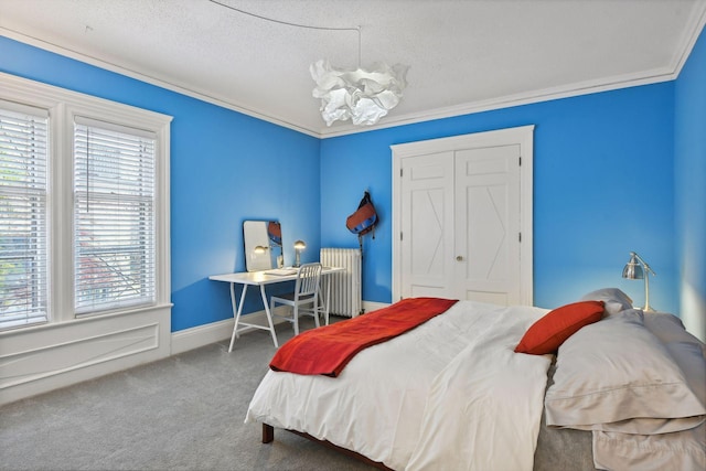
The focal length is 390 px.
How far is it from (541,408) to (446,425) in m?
0.36

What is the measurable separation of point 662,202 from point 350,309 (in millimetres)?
3534

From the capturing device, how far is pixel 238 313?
3961 millimetres

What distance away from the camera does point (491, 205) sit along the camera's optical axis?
434cm

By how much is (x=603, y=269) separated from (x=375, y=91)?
3.00 meters

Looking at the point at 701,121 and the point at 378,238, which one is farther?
the point at 378,238

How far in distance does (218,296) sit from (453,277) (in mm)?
2686

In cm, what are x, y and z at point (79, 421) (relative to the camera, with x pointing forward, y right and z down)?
(241, -171, 117)

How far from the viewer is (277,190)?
4926 mm

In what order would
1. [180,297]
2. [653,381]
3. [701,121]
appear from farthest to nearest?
[180,297] → [701,121] → [653,381]

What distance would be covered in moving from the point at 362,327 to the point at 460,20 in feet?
7.18

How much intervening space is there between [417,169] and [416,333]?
290cm

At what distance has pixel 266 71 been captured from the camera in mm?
3506

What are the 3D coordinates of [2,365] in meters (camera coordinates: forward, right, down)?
(2.64, -2.40, 0.89)

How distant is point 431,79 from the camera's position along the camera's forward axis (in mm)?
3742

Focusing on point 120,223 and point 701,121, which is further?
point 120,223

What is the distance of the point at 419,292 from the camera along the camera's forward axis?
4.83 metres

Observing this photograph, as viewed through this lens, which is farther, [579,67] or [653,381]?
[579,67]

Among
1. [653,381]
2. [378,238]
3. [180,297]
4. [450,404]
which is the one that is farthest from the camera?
[378,238]

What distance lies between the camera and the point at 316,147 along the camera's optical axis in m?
5.61

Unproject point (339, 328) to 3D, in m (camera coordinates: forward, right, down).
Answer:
(2.43, -0.09, 0.58)

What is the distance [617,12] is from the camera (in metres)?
2.59

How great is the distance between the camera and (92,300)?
10.3 ft
